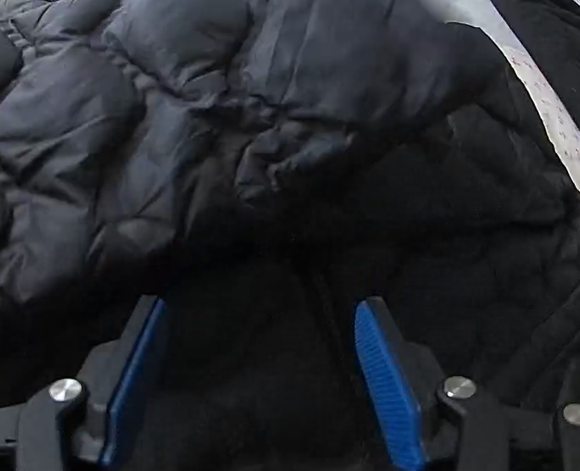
Operator: Which object, the surface at (519, 32) or the surface at (524, 440), has more distance to the camera?
Robot: surface at (519, 32)
Operator: nearer the camera? the surface at (204, 113) or the surface at (13, 289)
Robot: surface at (13, 289)
Operator: What's the as-the-crow-flies distance from the surface at (524, 440) to the surface at (519, 32)? Use mm. No need to be exact. Leave out the unit.
Robot: 596
Operator: What's the depth of the surface at (290, 170) in this frame? Use mm. No need to be exact. Leave out the unit.
Robot: 136
Operator: Q: distance between the surface at (13, 289) and the surface at (204, 113)? Use mm. No need to be exact. Leave out the unit.
Robot: 84
Operator: Please tell me the depth of the surface at (16, 152) as seen from the camera. Use mm. No need to be exact. Leave out the unit.
Robot: 122
Operator: Estimate depth: the surface at (43, 404). Use mm. No need to be exact. Leave out the unit.
Robot: 64
Operator: Judging from the image, how far is the surface at (43, 404) from the surface at (290, 170)? Use mm. No need to be exact. Leave out the unit.
Robot: 99
